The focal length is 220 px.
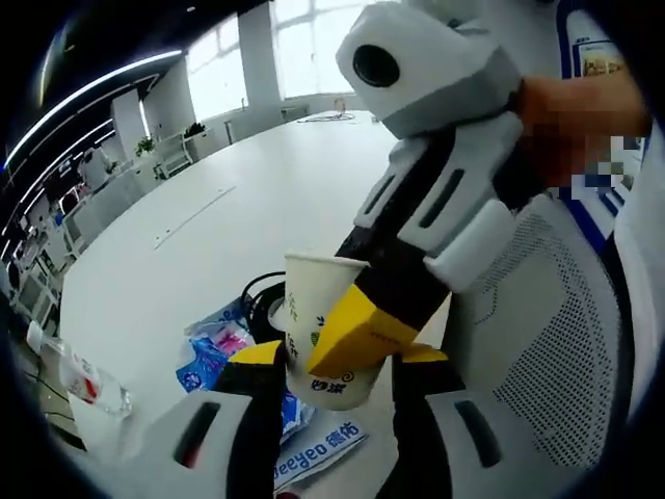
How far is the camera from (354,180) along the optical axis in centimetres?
50.7

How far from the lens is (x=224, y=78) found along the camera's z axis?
7.999ft

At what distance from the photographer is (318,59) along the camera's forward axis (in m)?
1.89

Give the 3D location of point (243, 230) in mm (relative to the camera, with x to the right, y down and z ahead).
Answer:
(-181, -34, 388)

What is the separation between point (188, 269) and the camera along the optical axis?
0.32 m

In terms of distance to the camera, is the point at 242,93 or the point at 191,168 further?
the point at 242,93

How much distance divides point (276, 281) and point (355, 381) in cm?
22.0

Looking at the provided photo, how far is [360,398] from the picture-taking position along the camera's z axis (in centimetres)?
9.4

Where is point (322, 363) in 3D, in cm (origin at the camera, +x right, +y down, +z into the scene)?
(-0.6, 4.5, 7.7)

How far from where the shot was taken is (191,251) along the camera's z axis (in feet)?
1.17

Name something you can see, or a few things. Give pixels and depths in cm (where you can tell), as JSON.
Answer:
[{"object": "printed blue-and-white packet", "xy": [317, 452]}, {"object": "white table", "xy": [187, 239], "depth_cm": 38.5}]

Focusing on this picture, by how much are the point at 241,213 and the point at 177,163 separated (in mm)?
3066

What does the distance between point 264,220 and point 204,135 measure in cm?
327.7

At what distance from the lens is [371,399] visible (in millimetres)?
167

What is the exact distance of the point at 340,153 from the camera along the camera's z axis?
2.257 feet

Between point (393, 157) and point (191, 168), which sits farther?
point (191, 168)

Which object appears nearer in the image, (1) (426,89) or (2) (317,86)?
(1) (426,89)

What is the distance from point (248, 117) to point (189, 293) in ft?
11.03
